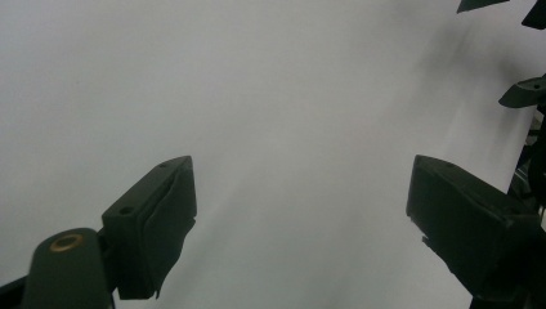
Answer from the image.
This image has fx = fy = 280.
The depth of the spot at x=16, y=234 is 0.14 meters.
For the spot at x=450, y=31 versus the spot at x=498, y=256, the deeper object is the spot at x=450, y=31.
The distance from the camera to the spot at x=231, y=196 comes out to 0.18 meters.
